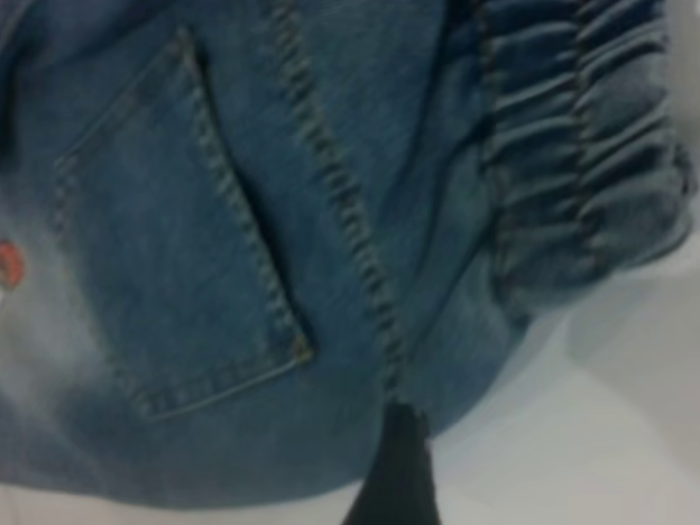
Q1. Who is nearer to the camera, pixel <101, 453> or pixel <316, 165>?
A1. pixel <316, 165>

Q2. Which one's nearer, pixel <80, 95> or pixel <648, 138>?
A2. pixel <648, 138>

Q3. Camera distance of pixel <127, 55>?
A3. 26.5cm

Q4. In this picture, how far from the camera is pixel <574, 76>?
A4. 16.3cm

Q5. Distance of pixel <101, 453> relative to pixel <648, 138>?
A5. 28.9cm

